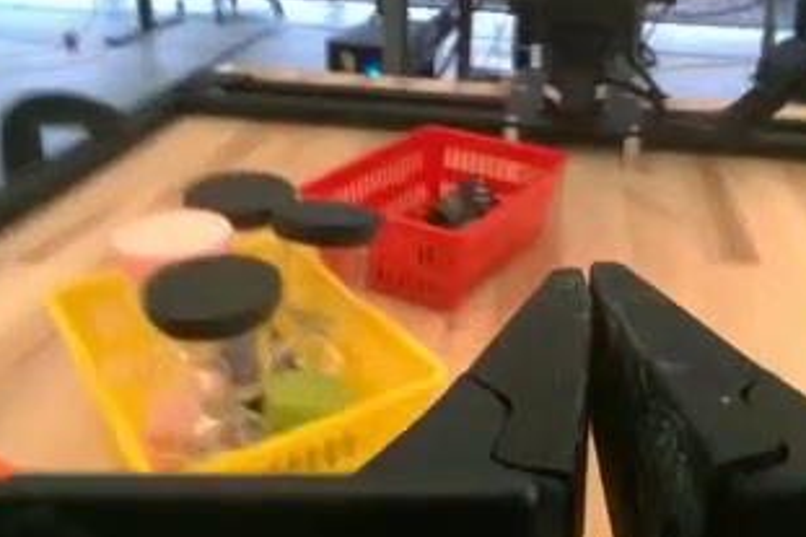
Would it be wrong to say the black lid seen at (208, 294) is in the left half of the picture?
no
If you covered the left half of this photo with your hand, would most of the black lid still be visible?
no
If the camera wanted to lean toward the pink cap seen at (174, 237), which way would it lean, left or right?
left
